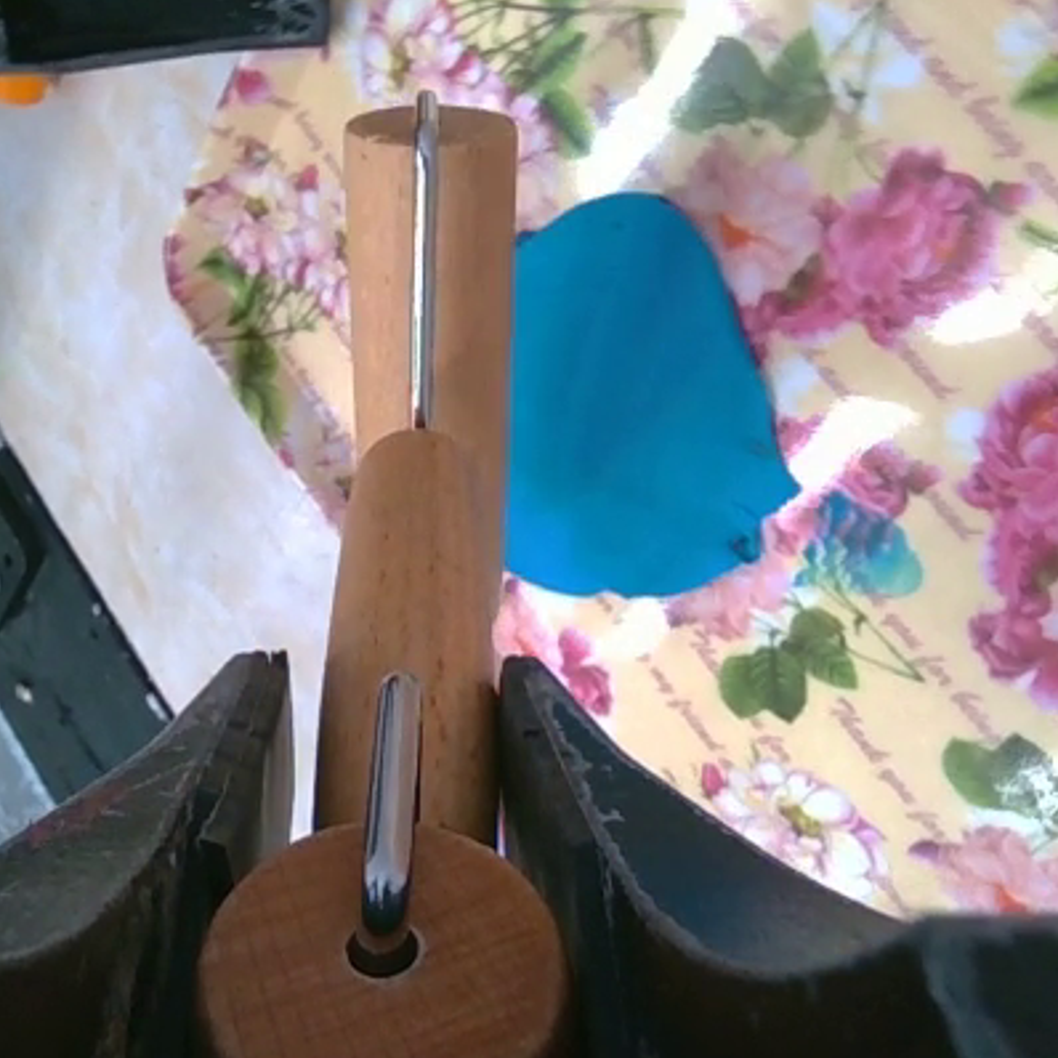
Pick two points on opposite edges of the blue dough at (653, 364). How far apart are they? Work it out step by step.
True size ~ 9.0 cm
Endpoints: (653, 198), (653, 596)
Apparent size = 596 - 198 = 398 px
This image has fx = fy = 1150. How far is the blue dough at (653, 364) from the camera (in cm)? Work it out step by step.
Depth = focal length * true size / apparent size = 1150 * 9.0 / 398 = 26.0 cm
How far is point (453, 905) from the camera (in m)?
0.086
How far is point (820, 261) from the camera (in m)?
0.227
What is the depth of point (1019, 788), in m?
0.228
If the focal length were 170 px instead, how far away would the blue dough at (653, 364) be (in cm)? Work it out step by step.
Depth = focal length * true size / apparent size = 170 * 9.0 / 398 = 3.8 cm
